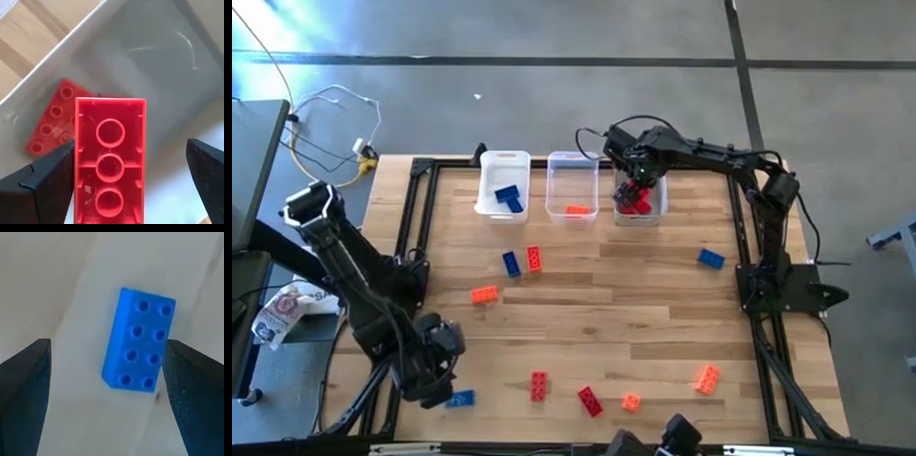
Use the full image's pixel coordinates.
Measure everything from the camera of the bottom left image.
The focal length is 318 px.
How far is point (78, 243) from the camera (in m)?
0.207
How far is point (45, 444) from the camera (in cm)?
22.0
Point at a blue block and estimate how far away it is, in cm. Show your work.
Pixel: (138, 339)
Endpoints: (127, 390), (148, 293)
Apparent size = √((148 − 127)² + (390 − 293)²) = 99 px
Real size ≈ 6.4 cm
Depth = focal length × real size / apparent size = 318 × 6.4 / 99 = 20.6 cm
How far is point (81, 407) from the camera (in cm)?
22.3
